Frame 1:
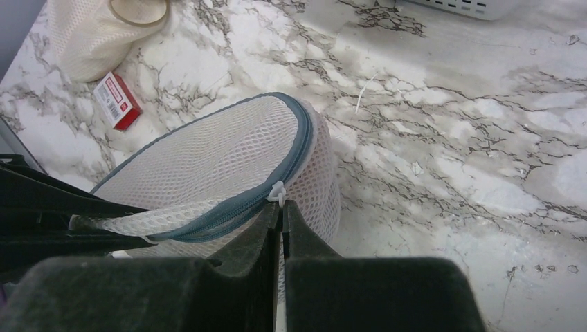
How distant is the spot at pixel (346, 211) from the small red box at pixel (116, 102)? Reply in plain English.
Somewhere around 30.5 cm.

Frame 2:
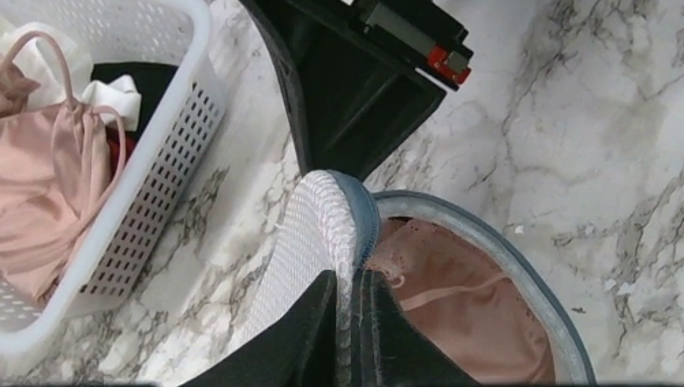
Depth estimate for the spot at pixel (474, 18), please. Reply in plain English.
Its depth is about 45.6 cm.

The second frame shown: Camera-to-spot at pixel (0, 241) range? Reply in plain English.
Estimated at 41.4 cm.

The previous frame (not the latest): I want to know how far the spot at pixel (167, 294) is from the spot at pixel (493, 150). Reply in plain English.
roughly 25.9 cm

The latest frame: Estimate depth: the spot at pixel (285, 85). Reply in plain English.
24.5 cm.

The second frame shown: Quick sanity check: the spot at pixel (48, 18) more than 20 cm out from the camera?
yes

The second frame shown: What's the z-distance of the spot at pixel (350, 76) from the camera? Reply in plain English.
It's 23.7 cm away.

